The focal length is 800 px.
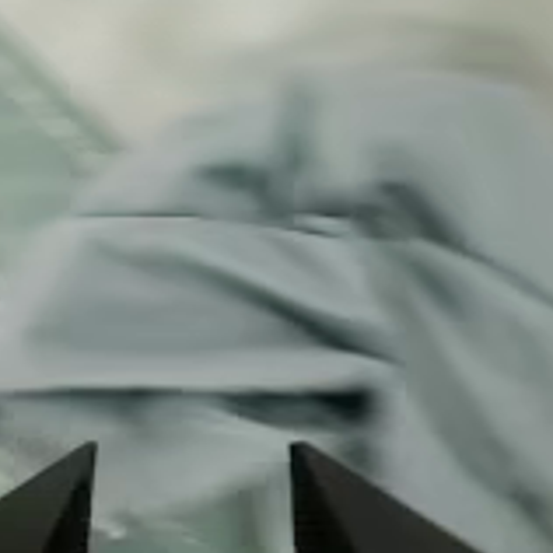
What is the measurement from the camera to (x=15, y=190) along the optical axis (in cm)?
48.3

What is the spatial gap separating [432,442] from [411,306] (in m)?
0.062

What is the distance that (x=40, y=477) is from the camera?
162 mm

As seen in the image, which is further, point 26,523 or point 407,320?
point 407,320

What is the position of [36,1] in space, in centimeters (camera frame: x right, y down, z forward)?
(-14.0, -16.1, 46.5)

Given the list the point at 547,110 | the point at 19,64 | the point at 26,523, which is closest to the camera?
the point at 26,523

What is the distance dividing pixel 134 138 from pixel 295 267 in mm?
126

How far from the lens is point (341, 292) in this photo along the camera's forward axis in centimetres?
37.7

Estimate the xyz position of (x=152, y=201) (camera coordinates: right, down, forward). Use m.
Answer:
(-0.066, -0.040, 0.427)

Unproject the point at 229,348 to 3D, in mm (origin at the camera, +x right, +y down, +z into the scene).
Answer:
(-23, 35, 391)

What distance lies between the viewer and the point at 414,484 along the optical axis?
0.365m

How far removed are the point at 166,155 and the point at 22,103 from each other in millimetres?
114

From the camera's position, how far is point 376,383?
1.214 feet

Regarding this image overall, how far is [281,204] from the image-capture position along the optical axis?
40.1cm

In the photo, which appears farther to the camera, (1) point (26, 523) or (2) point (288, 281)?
(2) point (288, 281)

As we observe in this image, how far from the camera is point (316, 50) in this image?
15.21 inches

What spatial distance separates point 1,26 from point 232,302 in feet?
0.782

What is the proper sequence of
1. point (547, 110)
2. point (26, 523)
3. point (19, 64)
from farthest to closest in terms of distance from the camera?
point (19, 64) > point (547, 110) > point (26, 523)

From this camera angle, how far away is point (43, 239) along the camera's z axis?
1.532 feet

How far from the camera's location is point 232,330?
393 mm

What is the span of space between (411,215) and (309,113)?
7.0 centimetres
